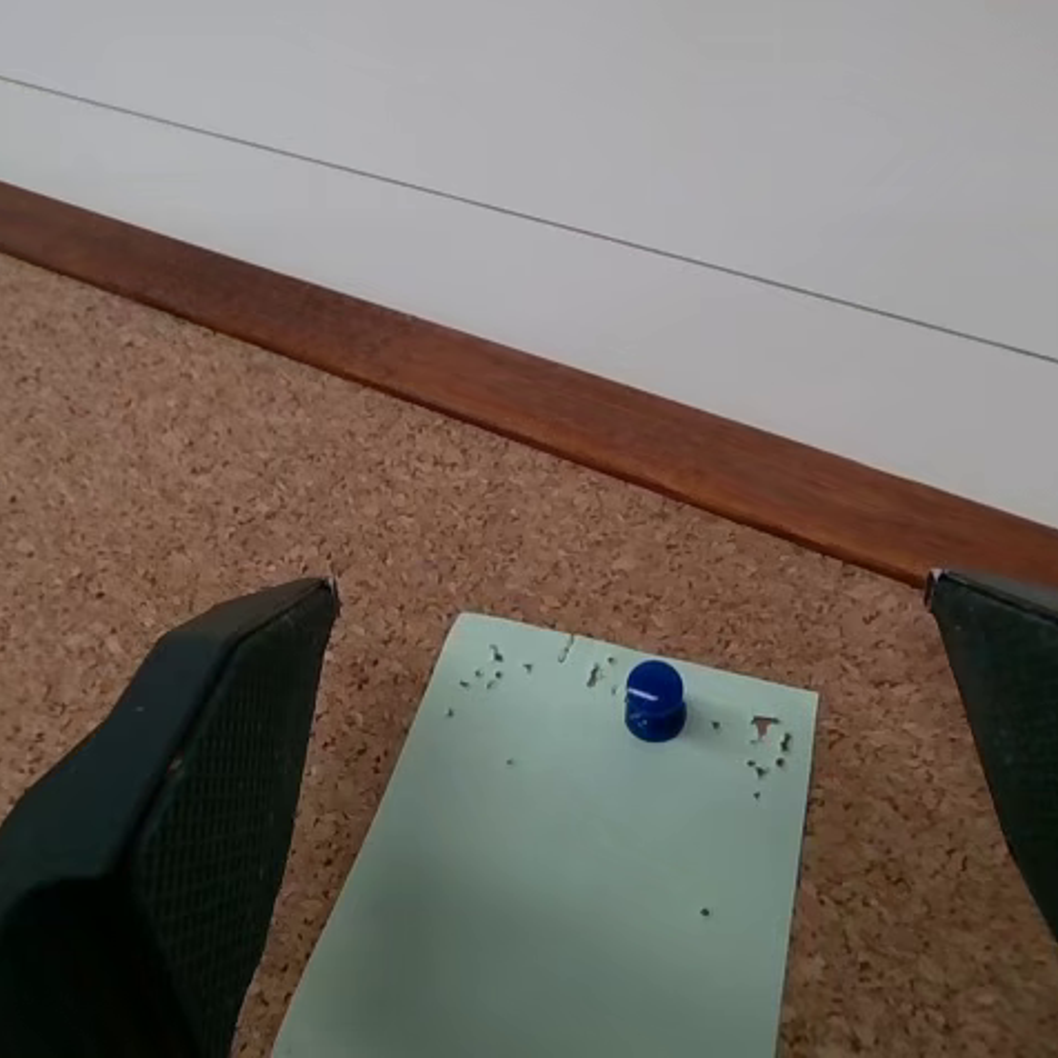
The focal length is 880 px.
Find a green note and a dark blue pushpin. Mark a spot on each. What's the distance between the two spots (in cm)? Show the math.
Green note: at (581, 870), depth ≈ 10.4 cm
Dark blue pushpin: at (652, 696), depth ≈ 11.0 cm
Gap in the image plane ≈ 2.2 cm
Depth gap = 11.0 − 10.4 = 0.6 cm
Total distance = √(gap in the image plane² + depth gap²) = √(2.2² + 0.6²) = 2.3 cm
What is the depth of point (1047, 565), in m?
0.126
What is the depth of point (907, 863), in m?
0.103
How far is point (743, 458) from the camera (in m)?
0.141
